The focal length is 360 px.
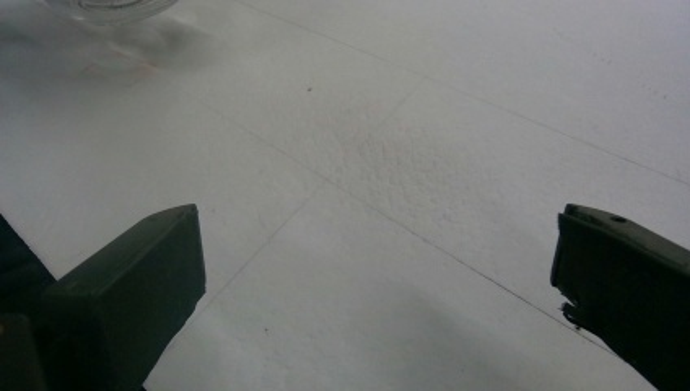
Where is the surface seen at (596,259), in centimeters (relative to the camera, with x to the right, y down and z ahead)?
(5.5, 1.4, 7.7)

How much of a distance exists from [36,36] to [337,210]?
10.77 inches

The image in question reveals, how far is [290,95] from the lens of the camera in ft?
0.688

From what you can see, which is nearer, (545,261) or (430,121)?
(545,261)

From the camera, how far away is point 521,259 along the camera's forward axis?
0.484 ft

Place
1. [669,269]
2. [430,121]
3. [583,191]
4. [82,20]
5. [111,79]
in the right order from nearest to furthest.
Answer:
[669,269] < [583,191] < [430,121] < [111,79] < [82,20]

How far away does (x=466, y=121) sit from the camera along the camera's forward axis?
0.191 metres

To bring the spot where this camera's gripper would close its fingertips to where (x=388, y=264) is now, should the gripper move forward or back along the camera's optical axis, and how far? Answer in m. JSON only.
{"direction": "forward", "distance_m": 0.037}

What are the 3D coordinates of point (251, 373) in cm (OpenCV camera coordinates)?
(-3.4, 6.6, 13.0)

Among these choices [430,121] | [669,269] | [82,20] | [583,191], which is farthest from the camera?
[82,20]

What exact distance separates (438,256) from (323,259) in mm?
49

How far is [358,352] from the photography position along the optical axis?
132 millimetres

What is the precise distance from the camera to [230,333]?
0.452ft

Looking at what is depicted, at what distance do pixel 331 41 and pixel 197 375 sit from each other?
8.11 inches

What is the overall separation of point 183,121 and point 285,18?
113 millimetres

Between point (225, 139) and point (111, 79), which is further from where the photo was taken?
point (111, 79)

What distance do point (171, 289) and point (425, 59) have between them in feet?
0.660

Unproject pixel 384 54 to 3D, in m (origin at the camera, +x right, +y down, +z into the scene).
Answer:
(0.026, -0.090, 0.226)

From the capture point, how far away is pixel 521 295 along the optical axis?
14.0 cm

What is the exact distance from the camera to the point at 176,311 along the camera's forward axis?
0.073 meters

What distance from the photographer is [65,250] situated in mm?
161

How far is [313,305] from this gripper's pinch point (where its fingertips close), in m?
0.052

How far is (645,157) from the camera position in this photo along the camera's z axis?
0.565 feet

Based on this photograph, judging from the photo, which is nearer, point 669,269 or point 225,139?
point 669,269

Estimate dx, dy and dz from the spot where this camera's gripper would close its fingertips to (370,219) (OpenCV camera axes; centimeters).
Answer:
(0.3, 0.4, 4.9)

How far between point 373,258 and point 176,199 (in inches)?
3.95

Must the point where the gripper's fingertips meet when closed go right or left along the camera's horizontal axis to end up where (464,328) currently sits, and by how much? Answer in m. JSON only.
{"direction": "right", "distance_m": 0.037}
